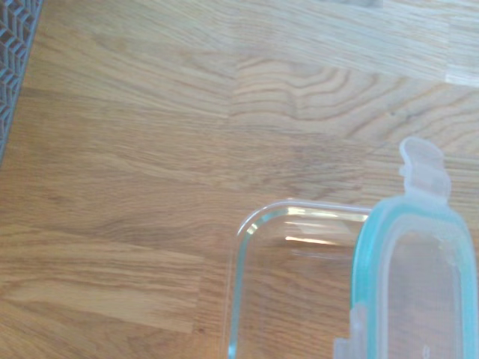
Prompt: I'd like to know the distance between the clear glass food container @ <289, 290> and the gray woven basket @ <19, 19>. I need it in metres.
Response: 0.270 m

